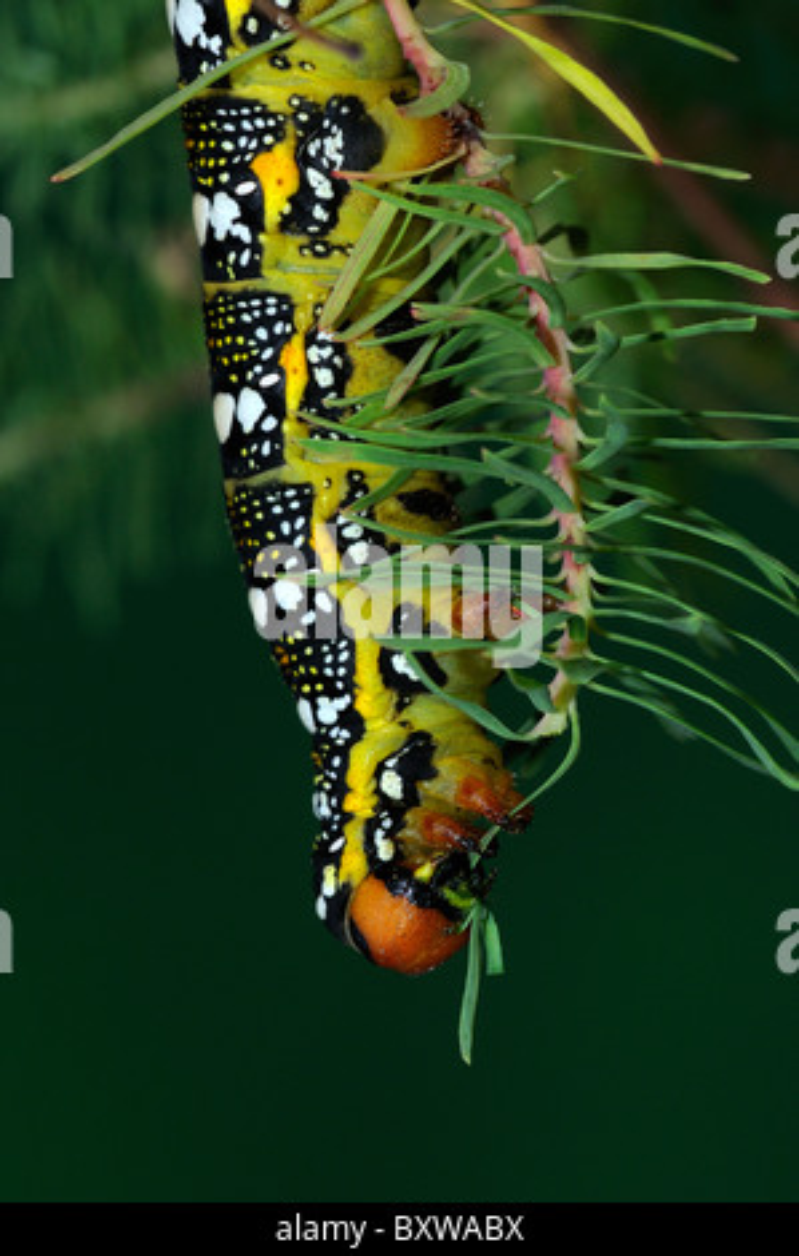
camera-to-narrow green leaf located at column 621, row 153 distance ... 5.2 inches
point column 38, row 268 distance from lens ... 7.7 inches
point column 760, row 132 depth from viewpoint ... 6.5 inches
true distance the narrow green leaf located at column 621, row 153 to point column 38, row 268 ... 3.0 inches
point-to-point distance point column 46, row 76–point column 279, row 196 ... 0.8 inches
